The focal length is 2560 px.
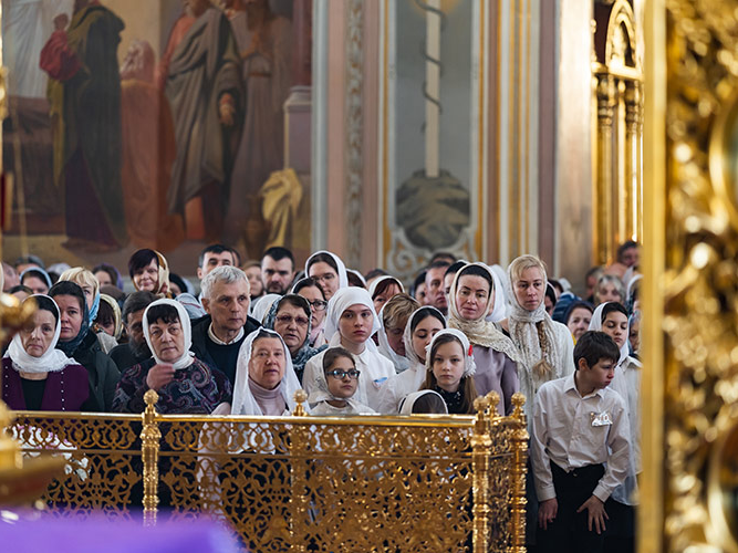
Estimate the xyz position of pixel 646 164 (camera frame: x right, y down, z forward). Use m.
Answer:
(0.48, -0.19, 4.44)

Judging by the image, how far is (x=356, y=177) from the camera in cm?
2316

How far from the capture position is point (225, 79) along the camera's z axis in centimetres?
2500

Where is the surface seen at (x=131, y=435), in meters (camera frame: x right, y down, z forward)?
(-1.01, 0.67, 10.84)

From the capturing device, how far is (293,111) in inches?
957

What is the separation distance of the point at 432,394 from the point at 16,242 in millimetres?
14725

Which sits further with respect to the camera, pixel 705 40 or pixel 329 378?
pixel 329 378

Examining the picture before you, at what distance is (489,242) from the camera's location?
22366mm

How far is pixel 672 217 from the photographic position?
14.6 ft

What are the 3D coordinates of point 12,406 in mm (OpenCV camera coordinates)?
(-1661, 606, 11952)

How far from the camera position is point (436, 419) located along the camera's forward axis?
10390 mm

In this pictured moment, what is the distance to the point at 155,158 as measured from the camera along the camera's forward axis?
25.5 meters

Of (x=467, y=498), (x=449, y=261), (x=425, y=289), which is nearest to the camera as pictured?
(x=467, y=498)

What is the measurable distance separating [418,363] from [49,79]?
13.9 meters

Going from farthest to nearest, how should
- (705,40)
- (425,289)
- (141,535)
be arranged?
(425,289), (705,40), (141,535)

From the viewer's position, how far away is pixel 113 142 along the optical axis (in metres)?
25.5

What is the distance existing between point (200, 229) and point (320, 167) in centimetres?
213

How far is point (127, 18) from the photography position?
83.8 feet

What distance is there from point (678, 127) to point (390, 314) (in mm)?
9178

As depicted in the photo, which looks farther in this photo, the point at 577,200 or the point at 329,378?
the point at 577,200

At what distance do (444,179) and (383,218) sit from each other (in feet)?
2.19

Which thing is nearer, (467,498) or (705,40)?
(705,40)

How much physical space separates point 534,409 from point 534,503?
48cm
